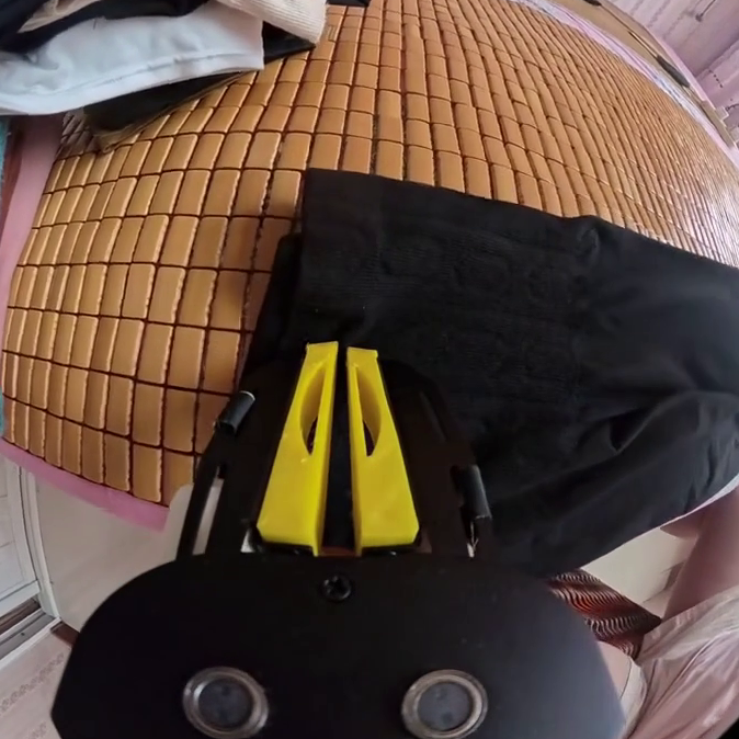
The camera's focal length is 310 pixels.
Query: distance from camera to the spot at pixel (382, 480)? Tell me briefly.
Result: About 75 mm.
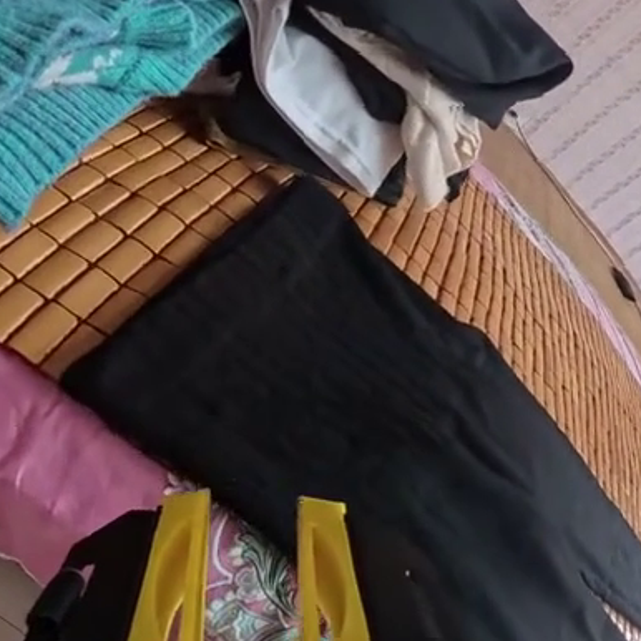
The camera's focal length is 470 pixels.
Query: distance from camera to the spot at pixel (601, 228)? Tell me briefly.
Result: About 1773 mm.
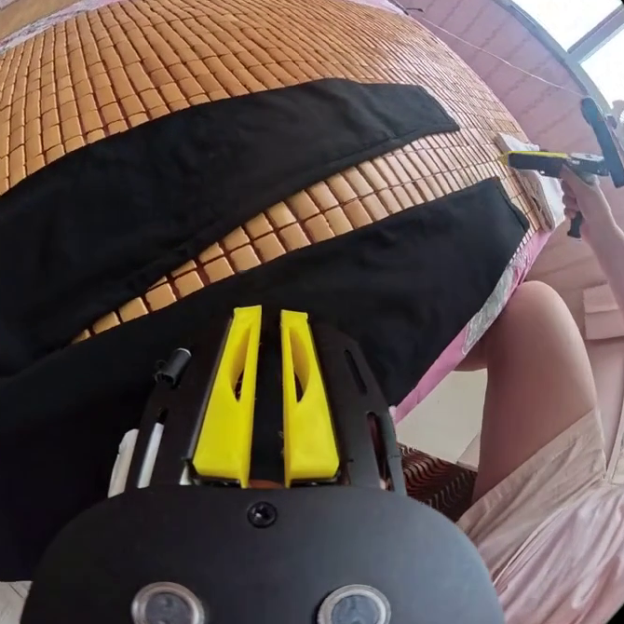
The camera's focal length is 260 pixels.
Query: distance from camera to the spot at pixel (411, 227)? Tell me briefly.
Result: About 231 mm.
